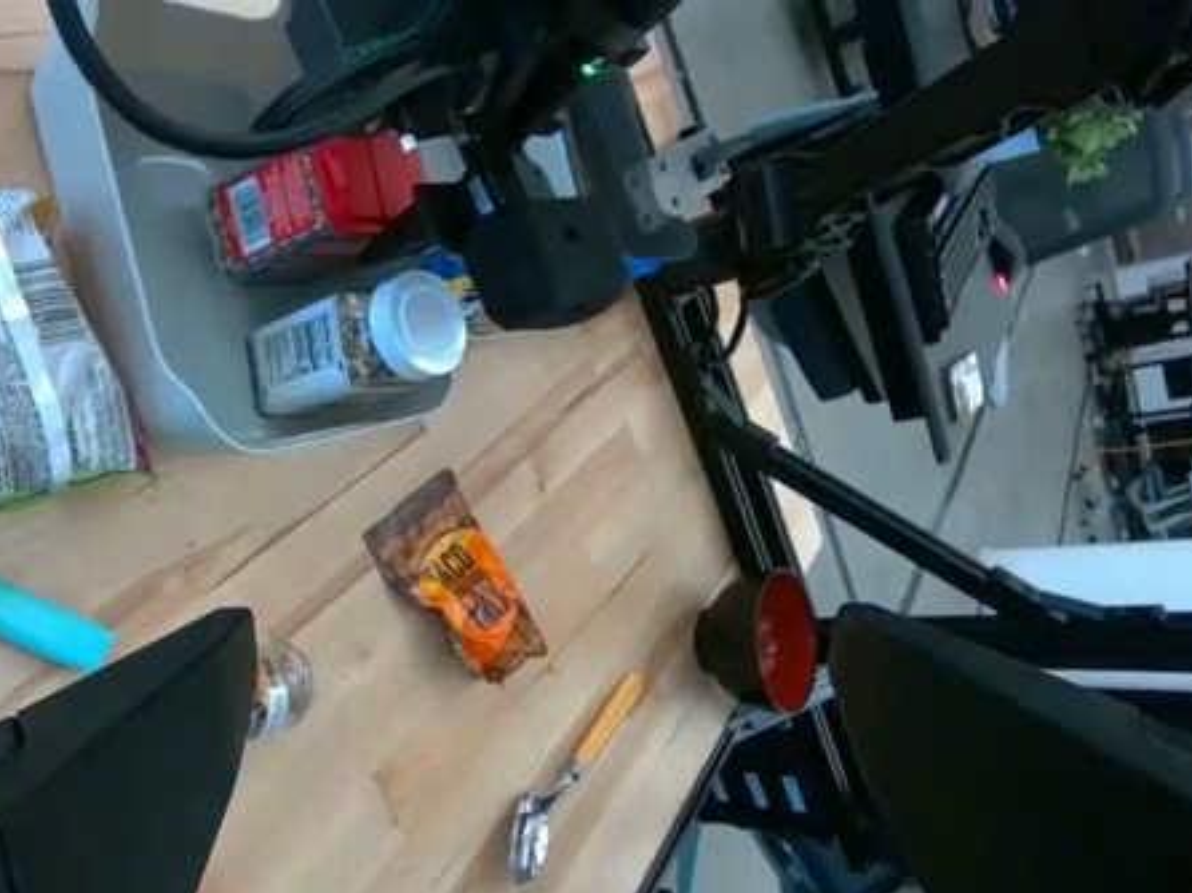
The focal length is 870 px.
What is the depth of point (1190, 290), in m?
4.262
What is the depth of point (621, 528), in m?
0.644
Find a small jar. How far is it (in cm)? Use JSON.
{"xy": [370, 343], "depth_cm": 35.7}
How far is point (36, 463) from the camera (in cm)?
30.2
